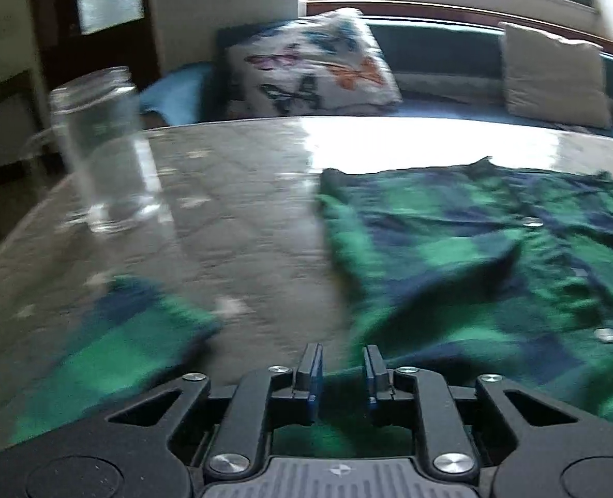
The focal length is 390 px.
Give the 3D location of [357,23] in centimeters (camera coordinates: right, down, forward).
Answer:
(20.1, -99.8, 148.0)

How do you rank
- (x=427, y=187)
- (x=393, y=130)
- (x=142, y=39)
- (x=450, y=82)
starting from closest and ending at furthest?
(x=427, y=187) < (x=393, y=130) < (x=450, y=82) < (x=142, y=39)

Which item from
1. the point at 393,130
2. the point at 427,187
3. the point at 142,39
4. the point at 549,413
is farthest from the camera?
the point at 142,39

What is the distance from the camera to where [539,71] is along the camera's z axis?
146.6 centimetres

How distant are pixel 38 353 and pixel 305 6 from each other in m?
2.17

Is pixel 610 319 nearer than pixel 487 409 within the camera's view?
No

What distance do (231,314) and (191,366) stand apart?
4.8 cm

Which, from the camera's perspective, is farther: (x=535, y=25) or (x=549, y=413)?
(x=535, y=25)

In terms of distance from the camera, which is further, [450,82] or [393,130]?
[450,82]

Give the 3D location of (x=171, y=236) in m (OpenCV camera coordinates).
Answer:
(-0.120, -0.011, 0.329)

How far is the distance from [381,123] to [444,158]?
0.420 feet

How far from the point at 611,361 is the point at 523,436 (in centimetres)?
19.4

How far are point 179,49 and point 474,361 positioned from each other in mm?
2134

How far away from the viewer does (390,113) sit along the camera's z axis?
151.4 cm

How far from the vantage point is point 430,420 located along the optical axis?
0.07m

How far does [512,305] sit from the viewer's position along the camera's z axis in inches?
9.24

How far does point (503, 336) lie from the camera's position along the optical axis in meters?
0.21

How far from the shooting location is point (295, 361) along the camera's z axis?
21.8cm

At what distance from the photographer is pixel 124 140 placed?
0.32 m

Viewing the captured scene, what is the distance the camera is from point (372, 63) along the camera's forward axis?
1488 millimetres

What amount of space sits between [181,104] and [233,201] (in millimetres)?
1183

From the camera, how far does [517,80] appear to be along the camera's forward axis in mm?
1535

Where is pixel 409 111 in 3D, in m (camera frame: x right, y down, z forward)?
(0.432, -0.589, 1.534)
